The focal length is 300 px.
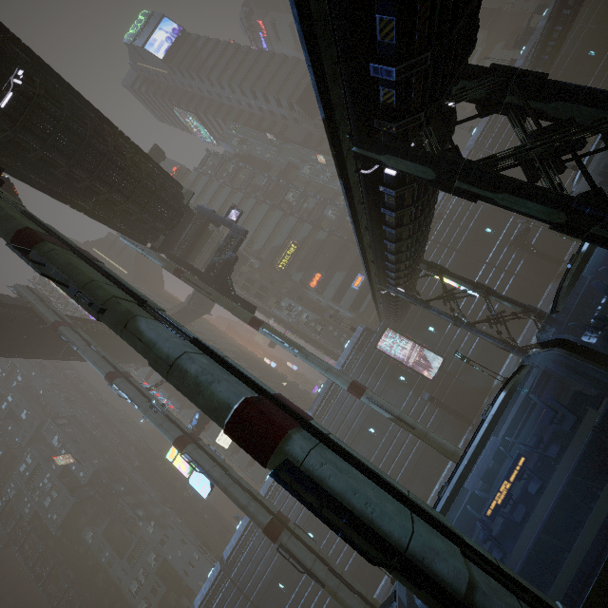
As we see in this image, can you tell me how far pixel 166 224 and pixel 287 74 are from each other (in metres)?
49.1

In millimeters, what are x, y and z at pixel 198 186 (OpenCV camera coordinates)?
(-20209, -22384, 58000)

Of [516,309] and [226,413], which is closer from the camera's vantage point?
[226,413]

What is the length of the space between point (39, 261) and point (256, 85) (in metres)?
64.3

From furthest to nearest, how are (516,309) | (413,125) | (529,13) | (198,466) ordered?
(529,13) > (198,466) > (516,309) > (413,125)

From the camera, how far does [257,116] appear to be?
209 feet

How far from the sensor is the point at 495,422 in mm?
9070

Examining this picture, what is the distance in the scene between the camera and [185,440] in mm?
23250

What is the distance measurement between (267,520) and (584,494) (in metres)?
17.6

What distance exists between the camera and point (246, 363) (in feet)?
177

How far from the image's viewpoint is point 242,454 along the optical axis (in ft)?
151

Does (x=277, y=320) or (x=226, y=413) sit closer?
(x=226, y=413)

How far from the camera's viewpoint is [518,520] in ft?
26.5

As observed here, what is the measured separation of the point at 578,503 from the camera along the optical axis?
9.30 m

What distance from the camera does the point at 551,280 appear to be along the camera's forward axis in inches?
1177

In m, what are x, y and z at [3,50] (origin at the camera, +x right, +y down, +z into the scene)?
(-13.56, -11.42, 13.71)

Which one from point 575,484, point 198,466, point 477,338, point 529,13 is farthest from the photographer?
point 529,13

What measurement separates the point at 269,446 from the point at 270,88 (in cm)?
6693

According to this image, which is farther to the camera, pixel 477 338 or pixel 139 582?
pixel 139 582

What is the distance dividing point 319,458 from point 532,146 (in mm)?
8085

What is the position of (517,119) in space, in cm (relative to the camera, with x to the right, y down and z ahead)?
(546, -473, 779)

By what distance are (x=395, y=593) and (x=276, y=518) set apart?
13.8 metres

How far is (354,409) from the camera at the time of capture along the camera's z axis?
32.1m
